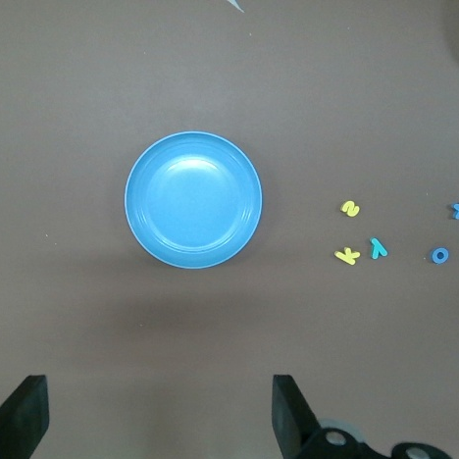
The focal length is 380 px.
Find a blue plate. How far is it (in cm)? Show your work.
Position in the image: (194, 185)
Edge pixels: (193, 131), (193, 268)
Size in pixels = 268 − 131 = 137 px
Physical size ≈ 19.6 cm
Distance from the camera = focal length × physical size ÷ size in pixels = 380 × 19.6 ÷ 137 = 54.4 cm
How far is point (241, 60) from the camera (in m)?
0.535
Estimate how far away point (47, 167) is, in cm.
56.1
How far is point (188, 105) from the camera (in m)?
0.546
